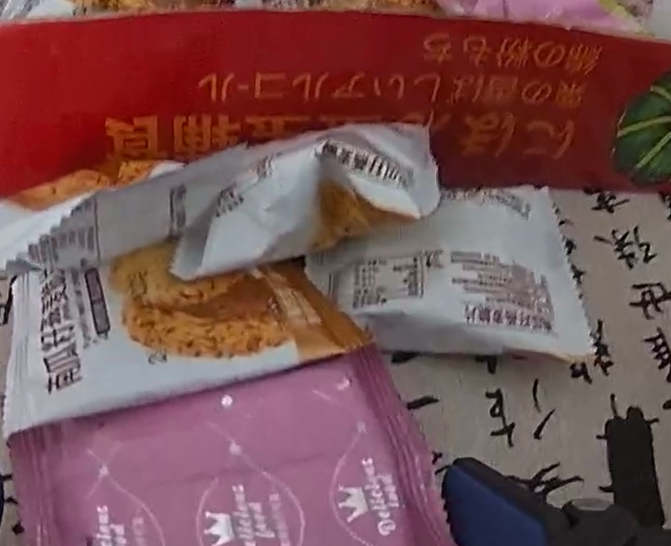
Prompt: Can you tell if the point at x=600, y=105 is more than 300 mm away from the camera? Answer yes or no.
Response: no

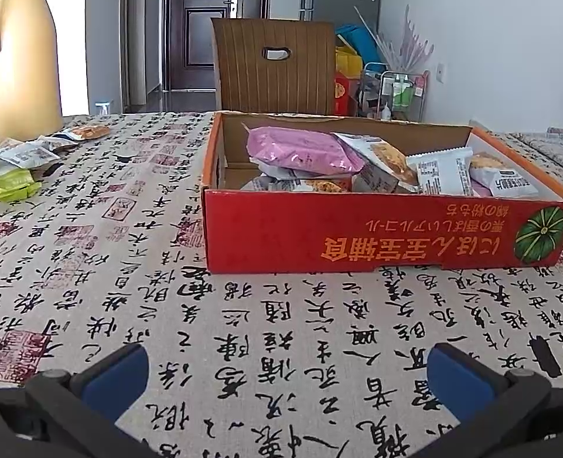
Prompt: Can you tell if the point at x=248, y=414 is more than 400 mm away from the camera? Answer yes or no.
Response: no

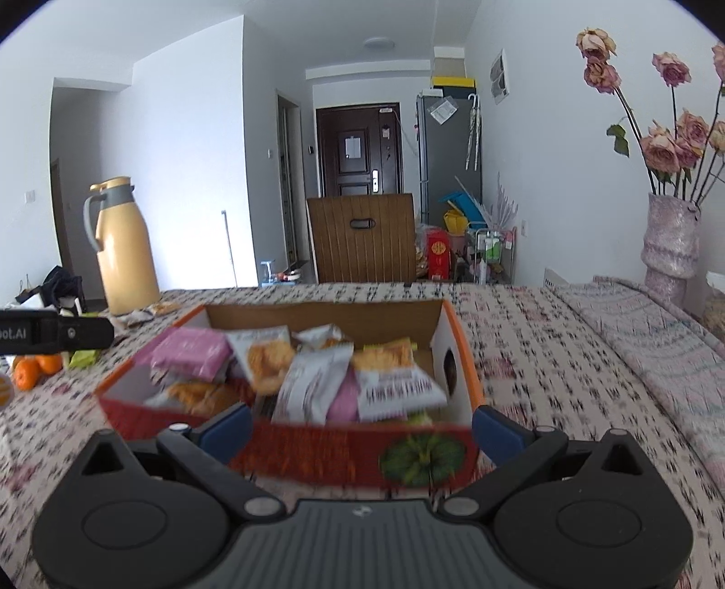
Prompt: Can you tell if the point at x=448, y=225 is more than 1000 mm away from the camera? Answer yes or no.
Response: yes

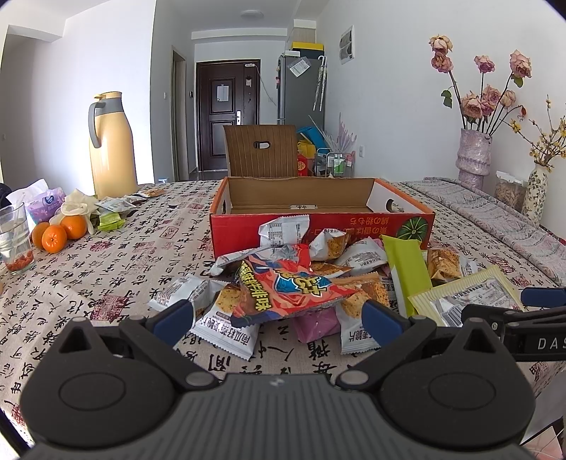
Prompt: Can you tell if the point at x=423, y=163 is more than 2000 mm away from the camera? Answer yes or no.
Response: no

